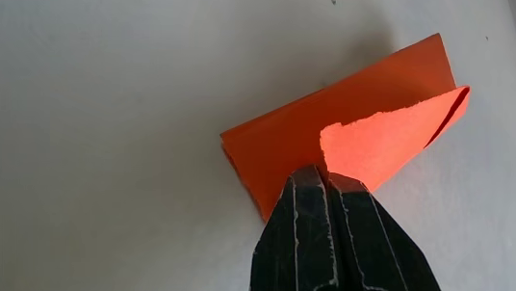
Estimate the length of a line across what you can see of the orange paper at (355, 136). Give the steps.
True span ≈ 4.2 cm
Opposite edges: (331, 85), (378, 186)
Span in pixels = √((378 - 331)² + (186 - 85)²) = 111 px
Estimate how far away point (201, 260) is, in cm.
9.4
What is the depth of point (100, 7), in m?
0.101
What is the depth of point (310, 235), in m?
0.067
